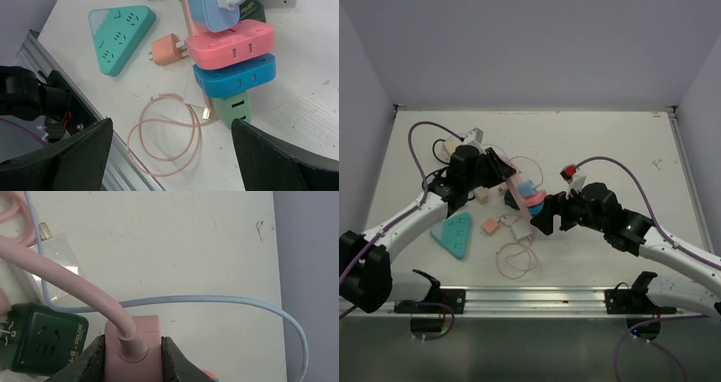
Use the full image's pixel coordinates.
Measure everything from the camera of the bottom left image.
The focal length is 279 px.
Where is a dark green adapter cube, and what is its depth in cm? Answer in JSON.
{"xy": [40, 339], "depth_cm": 22.3}
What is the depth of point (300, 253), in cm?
70.6
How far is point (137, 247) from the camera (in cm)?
37.4
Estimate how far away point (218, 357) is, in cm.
49.0
